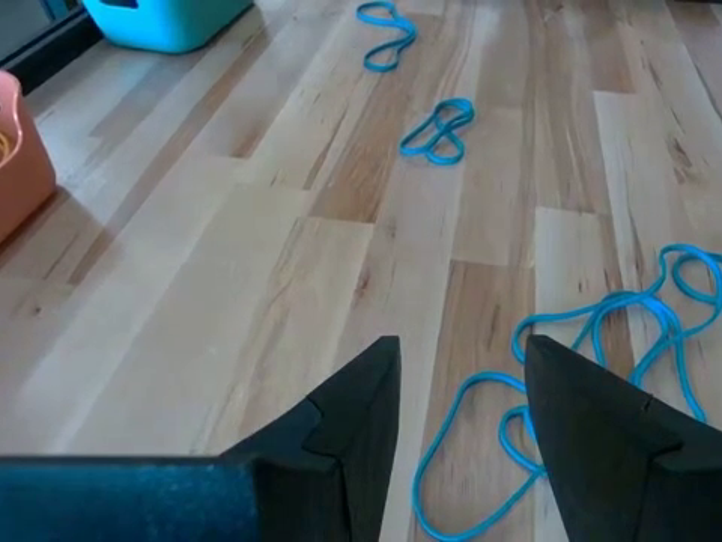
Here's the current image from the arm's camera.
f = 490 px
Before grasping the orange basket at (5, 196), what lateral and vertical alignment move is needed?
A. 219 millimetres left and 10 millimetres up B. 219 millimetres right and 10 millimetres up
A.
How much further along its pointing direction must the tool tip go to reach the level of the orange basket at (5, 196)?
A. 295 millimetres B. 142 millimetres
B.
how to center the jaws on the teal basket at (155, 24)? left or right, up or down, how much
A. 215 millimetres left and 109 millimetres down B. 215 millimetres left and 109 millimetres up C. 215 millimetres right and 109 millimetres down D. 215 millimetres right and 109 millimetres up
B.
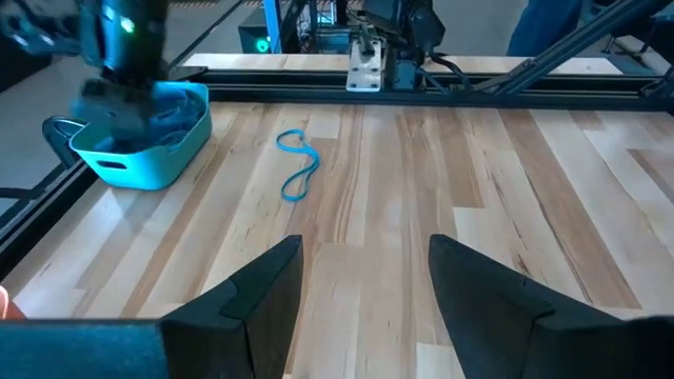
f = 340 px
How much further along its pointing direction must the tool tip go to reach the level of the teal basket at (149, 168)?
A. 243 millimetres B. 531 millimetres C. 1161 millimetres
A.
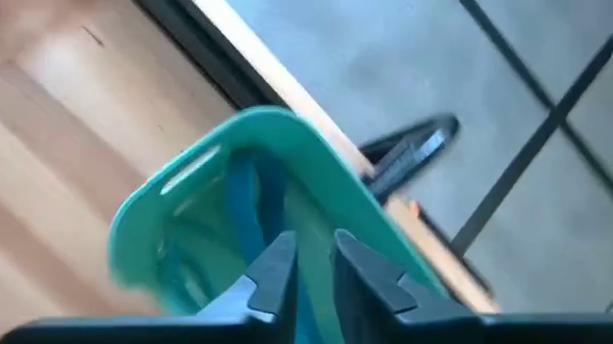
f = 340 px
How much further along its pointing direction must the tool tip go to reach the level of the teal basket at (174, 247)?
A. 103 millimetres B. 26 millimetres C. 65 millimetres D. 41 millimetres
C.
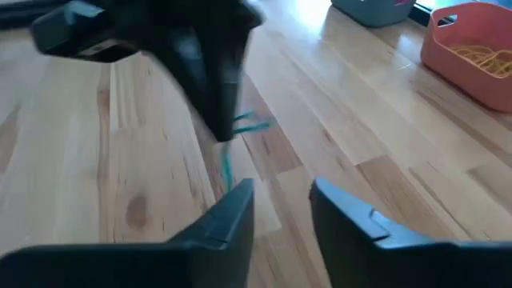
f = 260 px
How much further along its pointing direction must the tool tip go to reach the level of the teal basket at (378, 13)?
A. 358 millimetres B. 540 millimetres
A.
